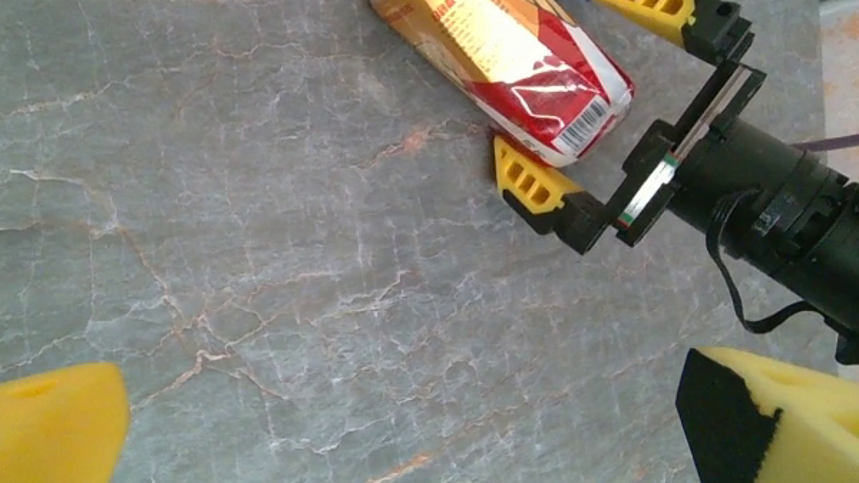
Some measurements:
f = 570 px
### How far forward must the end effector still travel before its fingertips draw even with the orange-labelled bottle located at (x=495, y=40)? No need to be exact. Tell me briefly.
Something like 20 centimeters.

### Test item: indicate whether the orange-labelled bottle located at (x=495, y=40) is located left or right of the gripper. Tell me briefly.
Looks like right.

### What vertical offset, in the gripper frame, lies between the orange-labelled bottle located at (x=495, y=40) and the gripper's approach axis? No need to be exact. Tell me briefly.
Roughly 1 centimeter up.

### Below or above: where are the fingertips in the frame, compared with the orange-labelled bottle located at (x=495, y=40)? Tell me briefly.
The fingertips appear below the orange-labelled bottle located at (x=495, y=40) in the frame.

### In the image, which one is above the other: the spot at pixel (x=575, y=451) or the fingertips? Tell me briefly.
In the image, the fingertips are above the spot at pixel (x=575, y=451).

